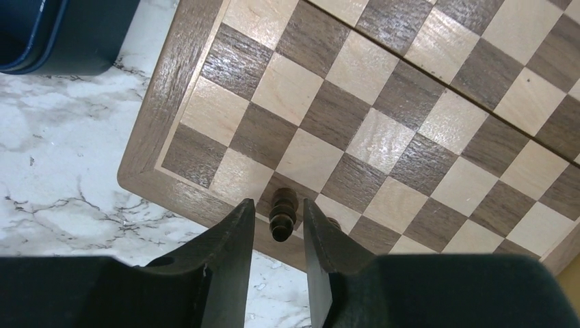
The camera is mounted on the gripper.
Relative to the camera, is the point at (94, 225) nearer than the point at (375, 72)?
no
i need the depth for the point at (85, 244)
0.220 m
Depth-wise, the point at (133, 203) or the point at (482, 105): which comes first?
the point at (482, 105)
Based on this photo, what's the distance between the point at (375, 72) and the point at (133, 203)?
0.184 m
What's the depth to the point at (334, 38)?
0.155 m
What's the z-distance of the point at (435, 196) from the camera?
0.182 m
